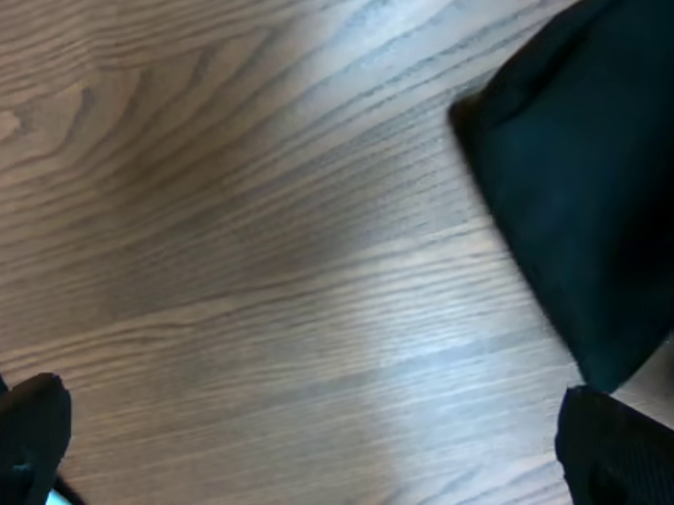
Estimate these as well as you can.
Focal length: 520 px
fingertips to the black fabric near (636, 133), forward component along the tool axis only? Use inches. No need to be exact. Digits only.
7
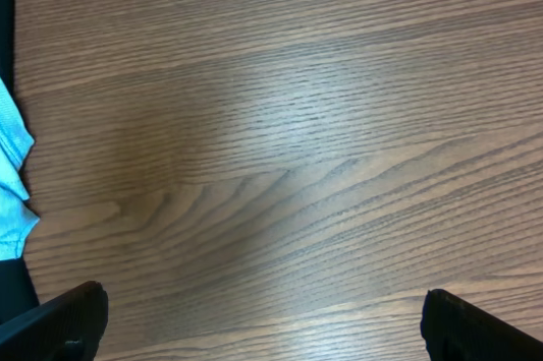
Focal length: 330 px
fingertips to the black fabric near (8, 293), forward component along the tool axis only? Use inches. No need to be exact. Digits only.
4
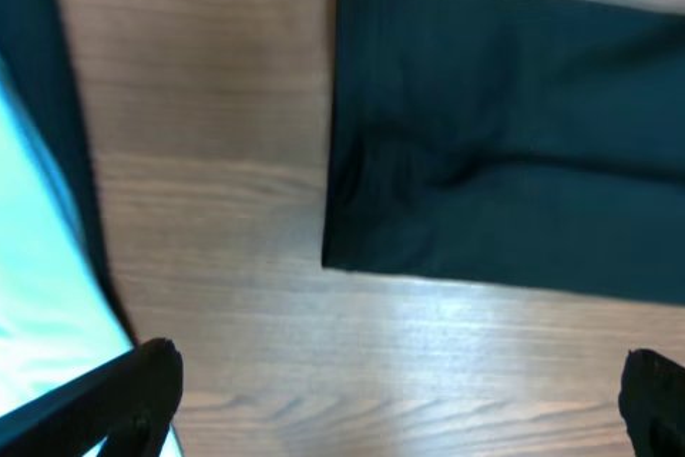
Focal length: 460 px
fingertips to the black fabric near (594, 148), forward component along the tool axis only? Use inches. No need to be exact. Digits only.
7
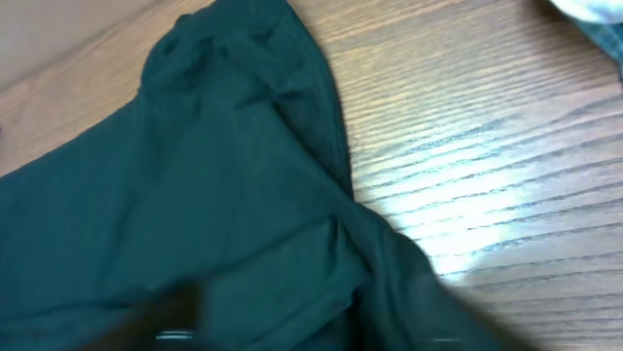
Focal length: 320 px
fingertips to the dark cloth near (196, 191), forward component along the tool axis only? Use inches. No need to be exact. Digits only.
7
